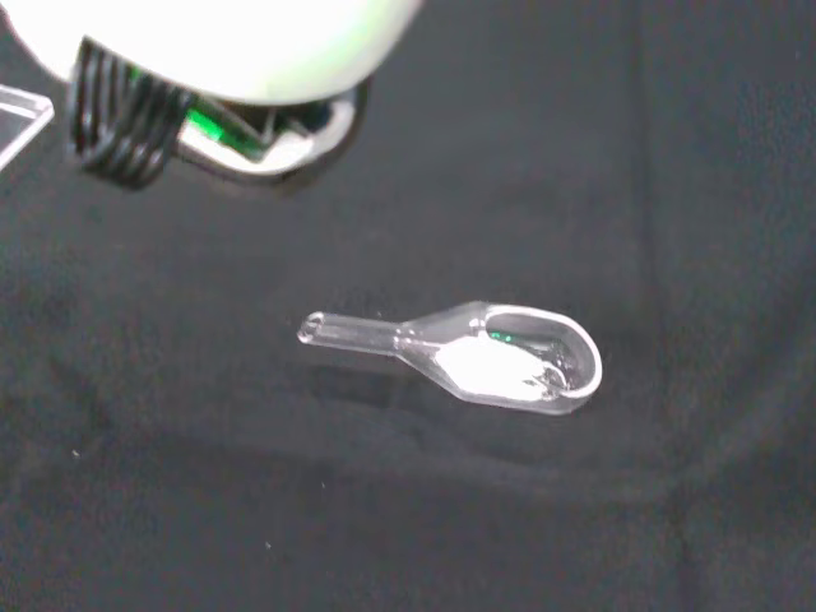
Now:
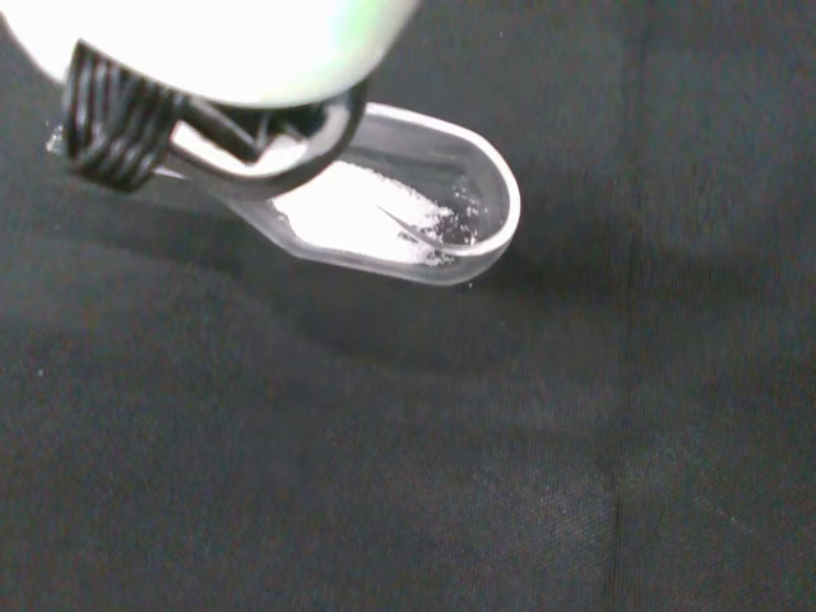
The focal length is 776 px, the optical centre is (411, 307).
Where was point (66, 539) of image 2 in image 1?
[365, 589]
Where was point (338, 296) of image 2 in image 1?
[491, 424]
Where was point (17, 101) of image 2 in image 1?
[254, 305]
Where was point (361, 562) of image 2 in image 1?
[543, 590]
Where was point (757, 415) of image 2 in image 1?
[759, 483]
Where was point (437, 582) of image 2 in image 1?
[590, 598]
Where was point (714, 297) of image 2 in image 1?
[721, 411]
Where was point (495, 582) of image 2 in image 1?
[624, 596]
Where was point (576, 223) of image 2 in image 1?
[629, 367]
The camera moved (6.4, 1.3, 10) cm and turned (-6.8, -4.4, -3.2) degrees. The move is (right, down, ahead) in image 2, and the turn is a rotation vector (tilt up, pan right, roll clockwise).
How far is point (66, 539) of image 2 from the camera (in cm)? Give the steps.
In image 1: (365, 589)
Lens distortion: small
With the camera's turn undone = (365, 589) rotated by (6.8, 4.4, 3.2) degrees = (413, 487)
Shift in x = 413 − 66 = 347 px
Pixels from centre = 413 − 411 = 2 px
Depth = (focal length × move right − pixels from centre × move ahead) / shift = (776 × 6.4 − 2 × 10) / 347 = (4966.4 − 20) / 347 = 4946.4 / 347 = 14.3 cm
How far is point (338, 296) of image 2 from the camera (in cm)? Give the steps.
In image 1: (491, 424)
Lens distortion: small
With the camera's turn undone = (491, 424) rotated by (6.8, 4.4, 3.2) degrees = (547, 338)
Shift in x = 547 − 338 = 209 px
Pixels from centre = 547 − 411 = 136 px
Depth = (focal length × move right − pixels from centre × move ahead) / shift = (776 × 6.4 − 136 × 10) / 209 = (4966.4 − 1360) / 209 = 3606.4 / 209 = 17.3 cm
